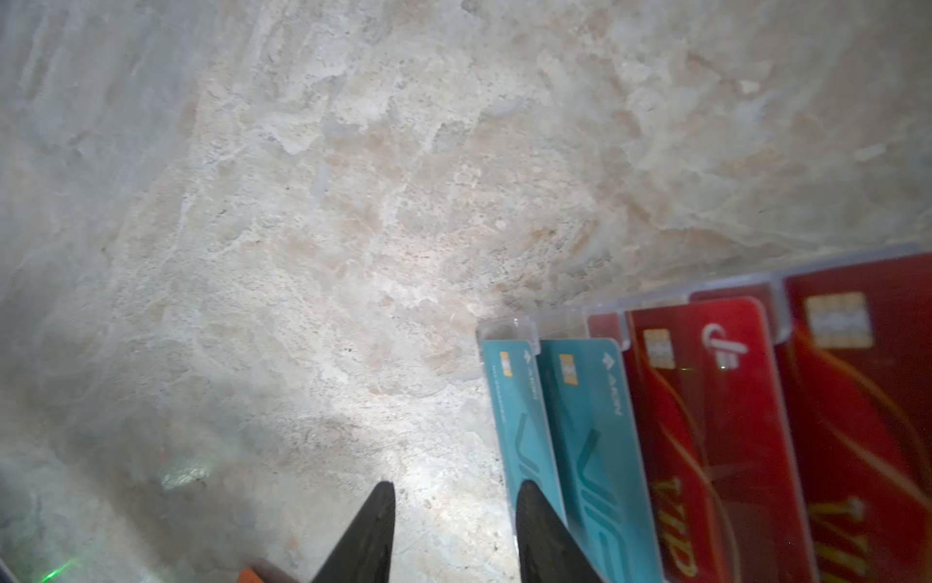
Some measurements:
Would the red cards located at column 707, row 429 be to the right of the fingers in this picture? Answer: Yes
Relative to the teal cards located at column 590, row 443, how far left/right, up/down and forward/back is the red cards located at column 707, row 429, using the camera's directions? Answer: Right 1.9 centimetres / up 1.5 centimetres / back 3.0 centimetres
